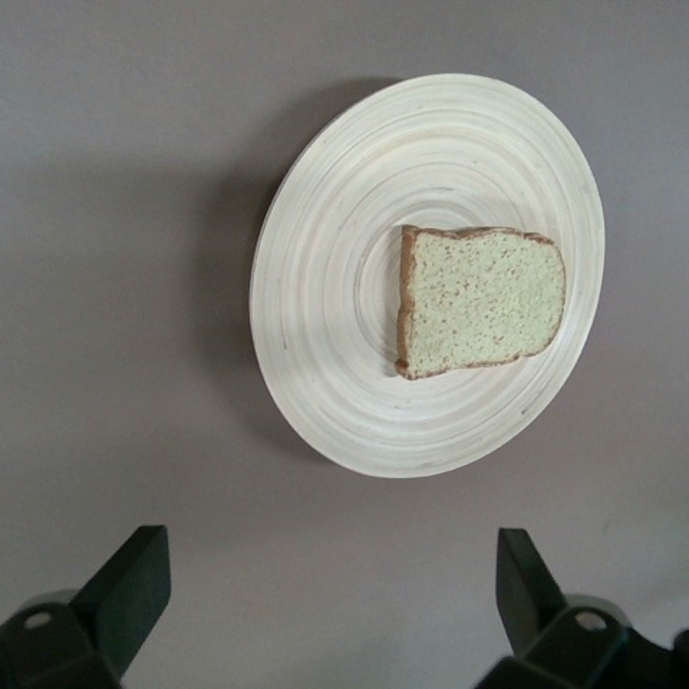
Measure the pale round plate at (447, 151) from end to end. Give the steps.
Actual size ≈ 29.8 cm
Edges: (377, 473), (476, 76)
Apparent size = √((476 − 377)² + (473 − 76)²) = 409 px
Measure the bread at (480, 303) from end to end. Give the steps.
Actual size ≈ 11.0 cm
Edges: (479, 365), (483, 229)
Apparent size = √((483 − 479)² + (365 − 229)²) = 136 px
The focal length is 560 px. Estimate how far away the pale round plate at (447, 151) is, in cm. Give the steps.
Depth = focal length × actual size / apparent size = 560 × 29.8 / 409 = 40.8 cm
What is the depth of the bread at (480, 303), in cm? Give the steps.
Depth = focal length × actual size / apparent size = 560 × 11.0 / 136 = 45.3 cm
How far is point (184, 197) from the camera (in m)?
0.355
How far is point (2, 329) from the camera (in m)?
0.331
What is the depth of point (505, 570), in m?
0.139
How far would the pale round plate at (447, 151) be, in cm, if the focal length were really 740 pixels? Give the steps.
Depth = focal length × actual size / apparent size = 740 × 29.8 / 409 = 53.9 cm
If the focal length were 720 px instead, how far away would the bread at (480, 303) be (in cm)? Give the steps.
Depth = focal length × actual size / apparent size = 720 × 11.0 / 136 = 58.2 cm
